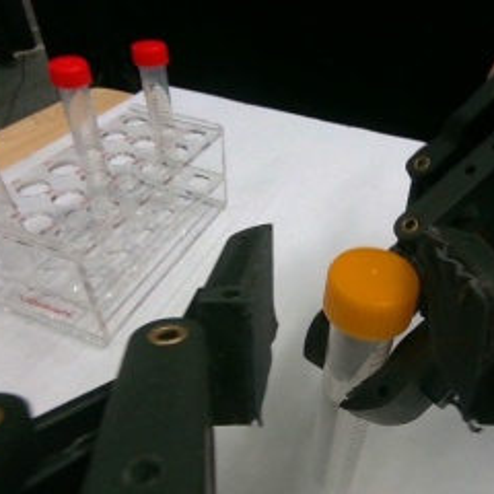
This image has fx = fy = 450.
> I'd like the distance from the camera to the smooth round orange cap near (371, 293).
99 millimetres
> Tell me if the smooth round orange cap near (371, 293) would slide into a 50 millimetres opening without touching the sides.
yes
